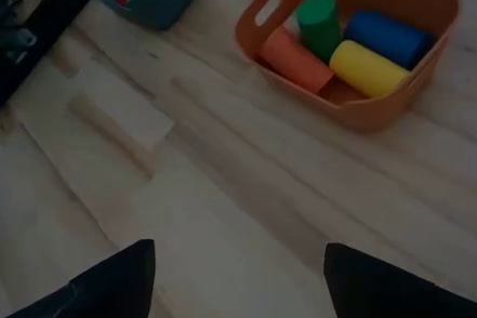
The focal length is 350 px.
How far must I translate sideways so my jaws align with the blue block @ 392,37?
12.9 cm to the right
In which direction and by how much should the end effector translate sideways to align with the yellow block @ 370,73?
11.2 cm to the right
how far ahead along the gripper direction is the yellow block @ 370,73
19.0 cm
Work out how far left or right the orange bin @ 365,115 is from the claw.
10.0 cm to the right
how far do the fingers have to go forward to get to the blue block @ 392,37
20.0 cm
